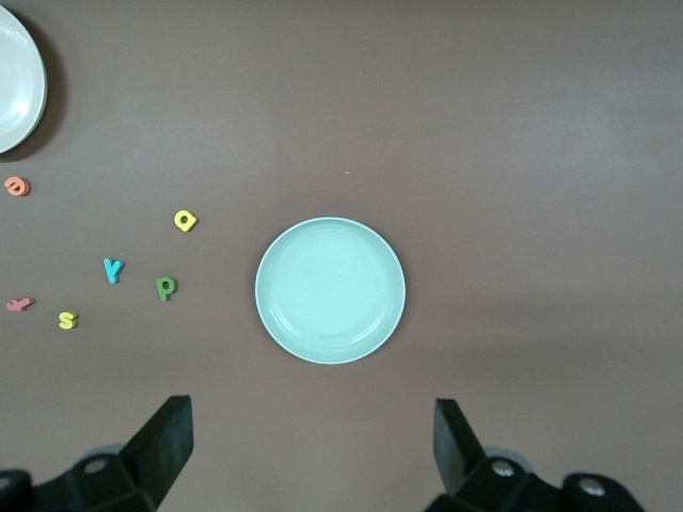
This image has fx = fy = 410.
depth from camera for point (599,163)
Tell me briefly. Its depth is about 54.1 centimeters.
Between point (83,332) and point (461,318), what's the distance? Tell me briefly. Approximately 53.7 centimeters.
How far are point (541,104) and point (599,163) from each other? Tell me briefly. It comes to 11.1 centimeters.
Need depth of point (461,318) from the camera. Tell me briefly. Estimated at 57.2 centimeters.
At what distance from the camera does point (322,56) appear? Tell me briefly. I'd say 53.0 centimeters.
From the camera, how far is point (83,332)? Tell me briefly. About 58.7 centimeters.
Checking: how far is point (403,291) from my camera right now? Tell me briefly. It's about 54.5 centimeters away.
